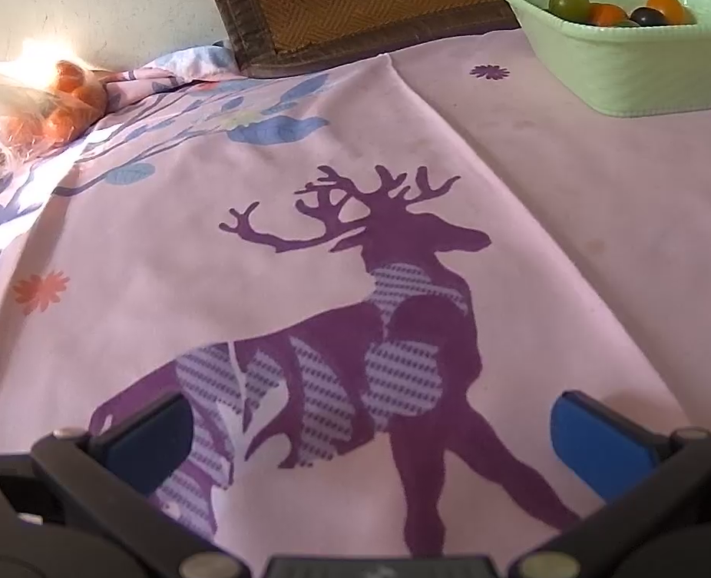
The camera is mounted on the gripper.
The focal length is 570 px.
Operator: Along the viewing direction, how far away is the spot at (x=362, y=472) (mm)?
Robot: I'd estimate 153 mm.
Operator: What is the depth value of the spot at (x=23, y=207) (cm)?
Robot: Roughly 33.3 cm.
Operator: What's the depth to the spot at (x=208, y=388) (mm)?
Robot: It's roughly 185 mm from the lens.
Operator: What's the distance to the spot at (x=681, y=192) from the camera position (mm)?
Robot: 212 mm or so.
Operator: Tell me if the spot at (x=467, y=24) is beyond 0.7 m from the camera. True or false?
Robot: false
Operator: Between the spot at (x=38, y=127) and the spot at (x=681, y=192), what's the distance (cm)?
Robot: About 45.0 cm, straight-line.
